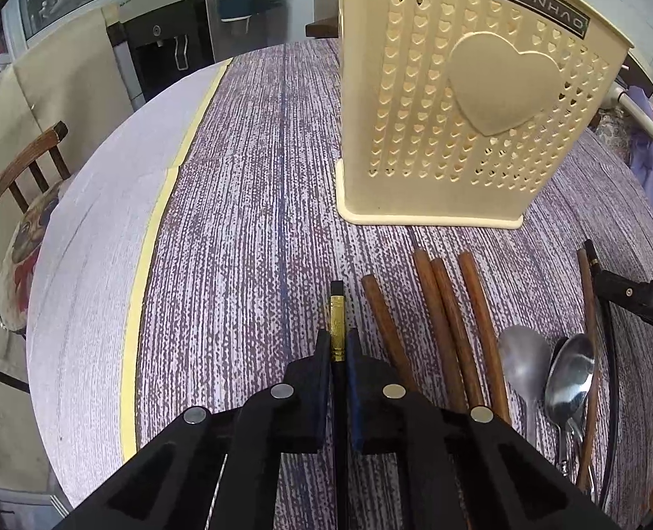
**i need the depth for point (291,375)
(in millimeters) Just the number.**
86

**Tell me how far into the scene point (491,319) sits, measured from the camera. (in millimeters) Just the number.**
132

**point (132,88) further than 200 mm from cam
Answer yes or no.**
Yes.

